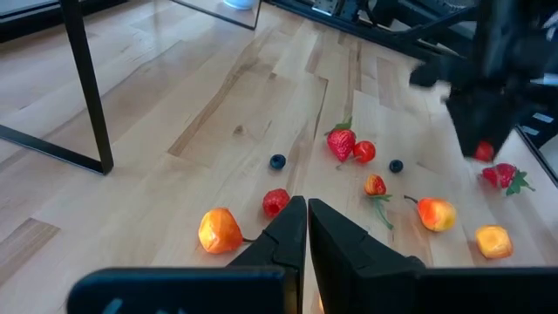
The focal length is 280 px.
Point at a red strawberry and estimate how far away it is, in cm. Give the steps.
Location: (504, 175)
Endpoints: (503, 188), (516, 167)
Size in the image = sqrt((516 - 503)**2 + (188 - 167)**2) = 25 px
Actual size ~ 3.4 cm
Distance = focal length * actual size / size in the image = 280 * 3.4 / 25 = 38.1 cm
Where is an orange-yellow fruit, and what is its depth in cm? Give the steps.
Location: (494, 243)
Endpoints: (490, 225), (497, 257)
Size in the image = sqrt((497 - 490)**2 + (257 - 225)**2) = 33 px
Actual size ~ 3.0 cm
Distance = focal length * actual size / size in the image = 280 * 3.0 / 33 = 25.5 cm
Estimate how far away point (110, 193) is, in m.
0.225
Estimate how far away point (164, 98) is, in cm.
32.2
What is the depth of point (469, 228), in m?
0.307
